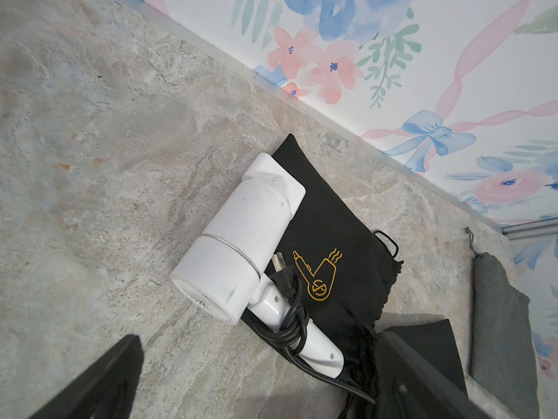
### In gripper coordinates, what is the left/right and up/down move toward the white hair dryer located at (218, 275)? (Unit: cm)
left by 3.2 and down by 3.9

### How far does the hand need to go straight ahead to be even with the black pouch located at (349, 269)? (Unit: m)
0.188

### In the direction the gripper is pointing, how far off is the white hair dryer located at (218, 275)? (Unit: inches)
3.1

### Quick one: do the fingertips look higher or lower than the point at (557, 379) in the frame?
higher

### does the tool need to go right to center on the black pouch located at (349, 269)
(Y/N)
Y

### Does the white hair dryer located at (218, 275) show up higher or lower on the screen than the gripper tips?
higher

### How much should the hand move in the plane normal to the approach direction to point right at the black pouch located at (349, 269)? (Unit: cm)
right by 11.6 and down by 12.8

